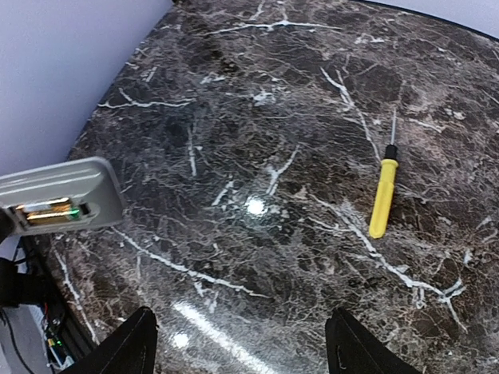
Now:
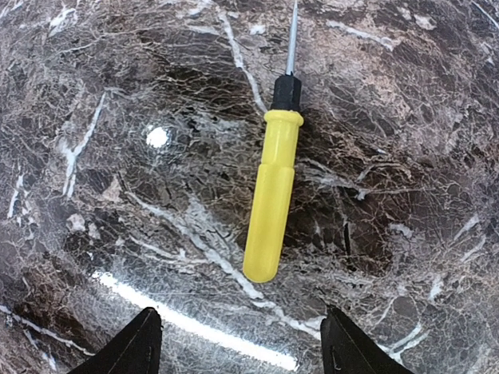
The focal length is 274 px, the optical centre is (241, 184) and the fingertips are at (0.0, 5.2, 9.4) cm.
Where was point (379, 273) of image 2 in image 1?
[434, 242]
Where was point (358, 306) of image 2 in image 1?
[424, 261]
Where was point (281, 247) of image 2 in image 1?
[387, 222]
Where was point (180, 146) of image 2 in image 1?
[340, 174]
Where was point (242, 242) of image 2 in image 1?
[368, 221]
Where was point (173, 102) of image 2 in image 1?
[337, 154]
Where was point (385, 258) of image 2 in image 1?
[437, 234]
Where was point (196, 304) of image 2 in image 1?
[339, 254]
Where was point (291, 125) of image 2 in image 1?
[393, 166]
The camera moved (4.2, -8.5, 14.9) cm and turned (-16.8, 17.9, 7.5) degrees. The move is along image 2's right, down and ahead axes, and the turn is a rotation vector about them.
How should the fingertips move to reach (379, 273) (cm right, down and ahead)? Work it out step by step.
Same point in image 1: (434, 242)
Lens distortion: noticeable, but triangulation still works here
Corrected for the turn = (434, 242) rotated by (16.8, -17.9, -7.5) degrees = (325, 141)
Parallax in y = 141 − 273 = -132 px
Pixels from centre = 141 − 184 = -43 px
Depth = (focal length × move down − pixels from centre × move ahead) ÷ parallax = (274 × (-8.5) − (-43) × 14.9) ÷ (-132) = (-2329 − (-640.7)) ÷ (-132) = -1688.3 ÷ (-132) = 12.8 cm
Right of the camera ≈ 7.3 cm
Down from the camera ≈ 4.7 cm
From the fingertips = (right, down, depth) − fingertips = (7.3, 4.7, 12.8) − (0.0, 5.2, 9.4) = (7.3, -0.5, 3.4) cm
Between the fingers? no
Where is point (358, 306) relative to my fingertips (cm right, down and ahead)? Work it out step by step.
Same point in image 1: (424, 261)
Lens distortion: noticeable, but triangulation still works here
Corrected for the turn = (424, 261) rotated by (16.8, -17.9, -7.5) degrees = (318, 158)
Parallax in y = 158 − 306 = -148 px
Pixels from centre = 158 − 184 = -26 px
Depth = (focal length × move down − pixels from centre × move ahead) ÷ parallax = (274 × (-8.5) − (-26) × 14.9) ÷ (-148) = (-2329 − (-387.4)) ÷ (-148) = -1941.6 ÷ (-148) = 13.1 cm
Right of the camera ≈ 6.4 cm
Down from the camera ≈ 6.7 cm
From the fingertips = (right, down, depth) − fingertips = (6.4, 6.7, 13.1) − (0.0, 5.2, 9.4) = (6.4, 1.5, 3.7) cm
Between the fingers? no
